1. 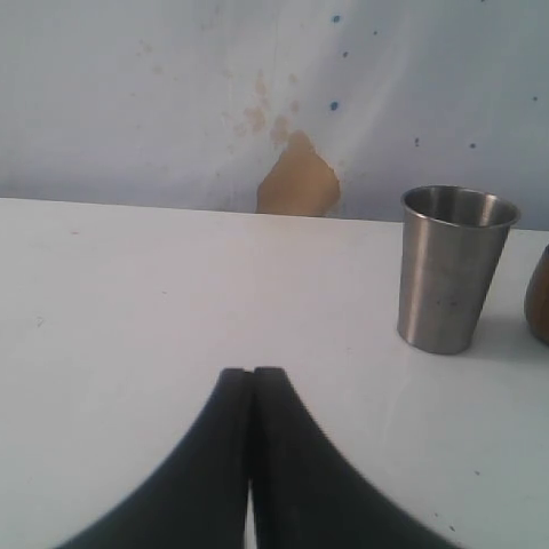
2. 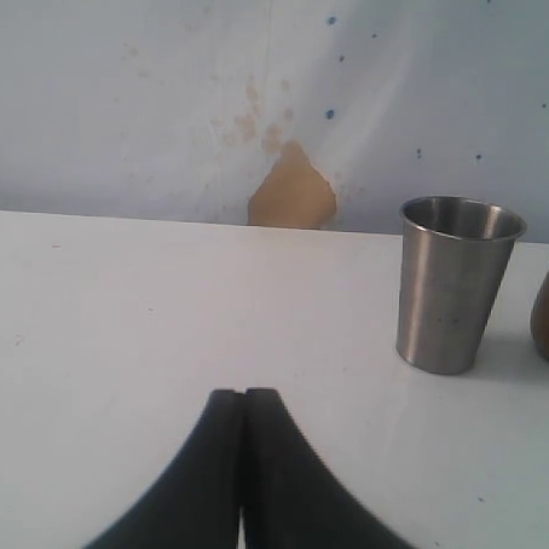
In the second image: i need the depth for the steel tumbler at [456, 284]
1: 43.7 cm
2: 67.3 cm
1
